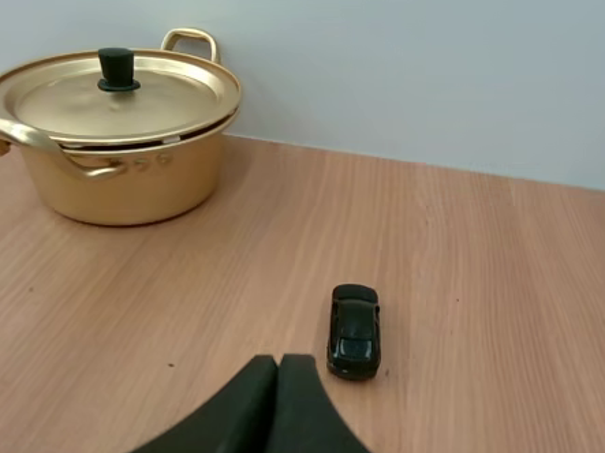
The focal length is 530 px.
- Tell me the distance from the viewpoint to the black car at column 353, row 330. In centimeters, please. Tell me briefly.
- Depth: 27.1 centimetres.
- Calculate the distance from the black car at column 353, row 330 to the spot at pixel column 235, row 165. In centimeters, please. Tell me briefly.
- approx 22.4 centimetres
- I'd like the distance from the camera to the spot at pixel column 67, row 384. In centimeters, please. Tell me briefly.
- Its depth is about 26.4 centimetres.
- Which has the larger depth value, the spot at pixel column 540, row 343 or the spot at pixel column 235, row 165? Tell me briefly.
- the spot at pixel column 235, row 165
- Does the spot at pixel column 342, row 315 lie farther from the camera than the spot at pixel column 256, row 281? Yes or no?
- No
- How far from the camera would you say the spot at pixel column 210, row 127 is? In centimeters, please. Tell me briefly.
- Somewhere near 34.8 centimetres.
